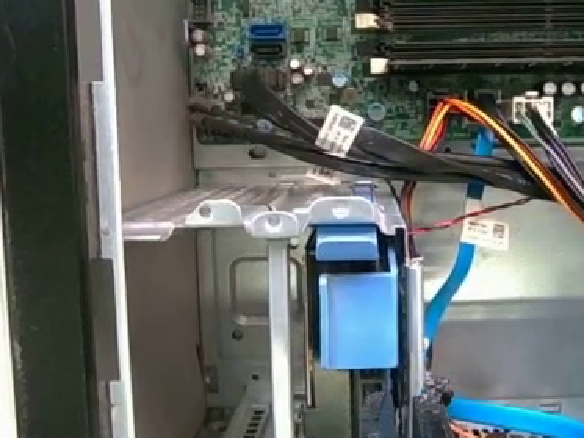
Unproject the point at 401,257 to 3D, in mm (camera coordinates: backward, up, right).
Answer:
(-177, -11, 31)

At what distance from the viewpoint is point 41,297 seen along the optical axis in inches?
6.28

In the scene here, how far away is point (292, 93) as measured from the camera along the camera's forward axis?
29.8 cm

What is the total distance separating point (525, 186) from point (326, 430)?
5.18 inches

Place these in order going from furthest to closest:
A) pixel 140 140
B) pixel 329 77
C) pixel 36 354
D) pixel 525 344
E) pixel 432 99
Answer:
pixel 525 344 > pixel 329 77 > pixel 432 99 > pixel 140 140 > pixel 36 354

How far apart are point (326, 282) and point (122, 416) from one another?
0.205 ft

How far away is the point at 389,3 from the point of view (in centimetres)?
27.8

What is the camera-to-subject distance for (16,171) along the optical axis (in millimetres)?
155

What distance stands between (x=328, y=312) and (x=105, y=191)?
65 millimetres

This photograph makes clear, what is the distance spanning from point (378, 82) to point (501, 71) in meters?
0.059

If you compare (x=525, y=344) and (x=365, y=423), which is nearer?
(x=365, y=423)

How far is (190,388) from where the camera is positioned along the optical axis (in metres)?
0.301

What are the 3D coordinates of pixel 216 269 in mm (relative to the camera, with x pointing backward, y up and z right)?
(-332, -26, -38)

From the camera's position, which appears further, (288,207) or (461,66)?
(461,66)

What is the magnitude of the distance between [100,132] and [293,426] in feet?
0.314

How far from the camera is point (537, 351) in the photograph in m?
0.324

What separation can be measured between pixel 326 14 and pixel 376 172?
0.095m

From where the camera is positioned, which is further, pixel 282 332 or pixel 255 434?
pixel 255 434

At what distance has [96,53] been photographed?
15.4 cm

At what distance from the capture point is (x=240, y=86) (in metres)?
0.260

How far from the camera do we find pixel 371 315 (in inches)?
6.67

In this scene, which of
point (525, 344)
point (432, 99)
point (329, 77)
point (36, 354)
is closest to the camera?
point (36, 354)

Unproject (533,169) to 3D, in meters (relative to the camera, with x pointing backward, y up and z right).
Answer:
(-0.243, 0.020, 0.098)
